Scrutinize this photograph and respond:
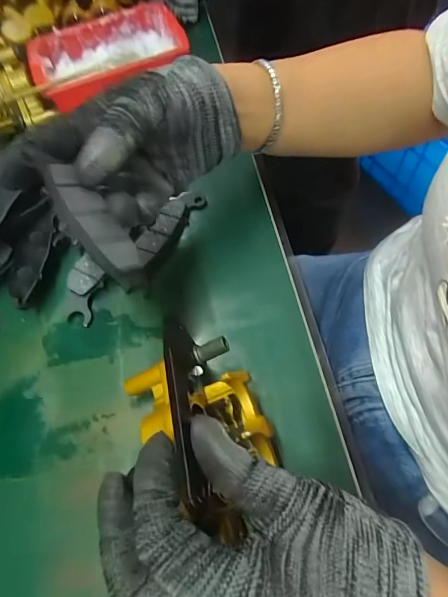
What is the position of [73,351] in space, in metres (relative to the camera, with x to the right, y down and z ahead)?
(-0.112, 0.039, 0.284)

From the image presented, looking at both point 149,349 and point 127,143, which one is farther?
point 149,349

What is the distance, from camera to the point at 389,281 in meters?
0.32

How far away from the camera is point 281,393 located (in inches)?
10.09

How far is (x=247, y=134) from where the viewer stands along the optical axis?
270 millimetres

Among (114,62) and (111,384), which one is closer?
(111,384)

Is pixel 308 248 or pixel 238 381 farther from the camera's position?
pixel 308 248

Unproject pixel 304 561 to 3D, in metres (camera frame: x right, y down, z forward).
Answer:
(0.031, 0.102, 0.147)

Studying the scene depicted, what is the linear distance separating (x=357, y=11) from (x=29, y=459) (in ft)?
1.86

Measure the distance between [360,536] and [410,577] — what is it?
0.02 m

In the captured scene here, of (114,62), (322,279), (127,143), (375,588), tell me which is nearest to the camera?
(375,588)

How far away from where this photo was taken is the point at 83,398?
0.27 metres

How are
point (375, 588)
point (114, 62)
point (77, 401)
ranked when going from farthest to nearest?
point (114, 62), point (77, 401), point (375, 588)

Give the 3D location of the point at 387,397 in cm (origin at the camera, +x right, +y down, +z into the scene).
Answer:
(12.5, 7.6, 28.3)

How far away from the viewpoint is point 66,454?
0.25 m

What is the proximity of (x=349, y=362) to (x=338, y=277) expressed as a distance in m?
0.18

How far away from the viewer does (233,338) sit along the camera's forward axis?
27.5 cm

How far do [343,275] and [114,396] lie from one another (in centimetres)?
33.2

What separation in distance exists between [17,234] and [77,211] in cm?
14.6

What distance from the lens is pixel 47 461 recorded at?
25.1 cm

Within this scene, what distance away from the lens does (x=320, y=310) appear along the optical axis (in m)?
0.46

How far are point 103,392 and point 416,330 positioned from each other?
0.23 metres

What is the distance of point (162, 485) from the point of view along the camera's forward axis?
0.543 feet
